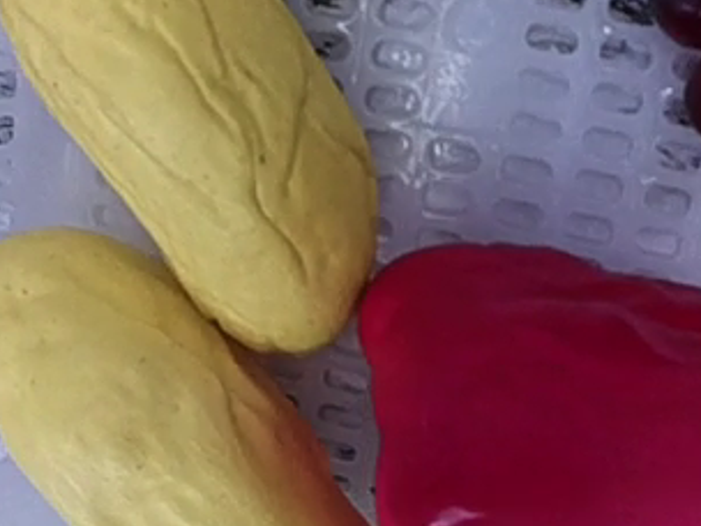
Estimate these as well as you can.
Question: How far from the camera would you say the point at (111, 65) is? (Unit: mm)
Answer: 126

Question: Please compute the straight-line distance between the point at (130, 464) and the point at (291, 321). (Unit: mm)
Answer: 39

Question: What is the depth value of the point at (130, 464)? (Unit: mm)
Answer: 137

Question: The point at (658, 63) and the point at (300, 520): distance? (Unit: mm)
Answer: 117

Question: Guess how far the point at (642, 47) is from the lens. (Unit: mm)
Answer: 156

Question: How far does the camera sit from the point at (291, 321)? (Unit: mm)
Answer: 145

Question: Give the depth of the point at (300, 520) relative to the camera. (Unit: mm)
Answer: 148

